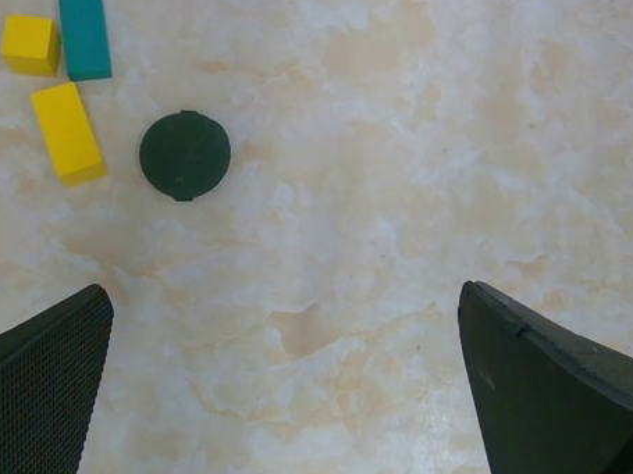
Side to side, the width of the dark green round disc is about 5 centimeters.
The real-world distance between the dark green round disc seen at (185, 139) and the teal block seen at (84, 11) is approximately 10 centimeters.
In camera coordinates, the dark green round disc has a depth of 35 centimeters.
